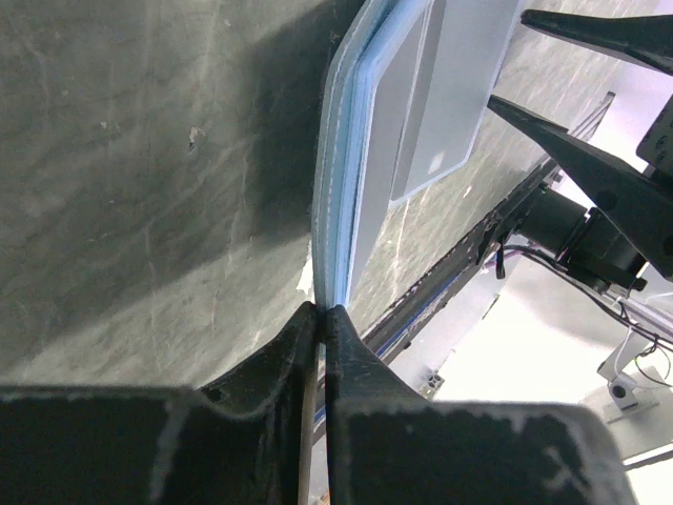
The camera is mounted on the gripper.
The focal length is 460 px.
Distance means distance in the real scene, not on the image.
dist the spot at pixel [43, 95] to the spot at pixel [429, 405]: 8.6 centimeters
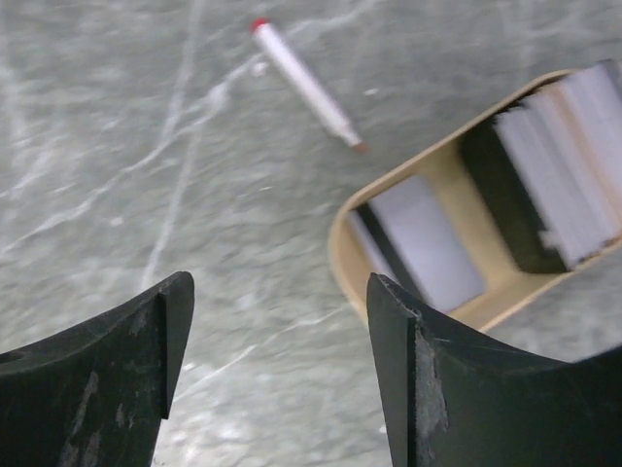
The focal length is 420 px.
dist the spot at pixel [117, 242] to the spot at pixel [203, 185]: 7.0 centimeters
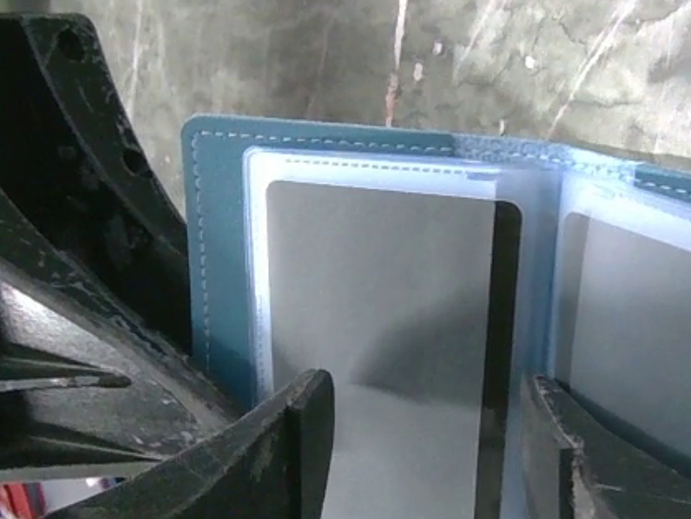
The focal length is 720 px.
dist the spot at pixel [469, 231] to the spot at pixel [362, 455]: 5.8 centimeters
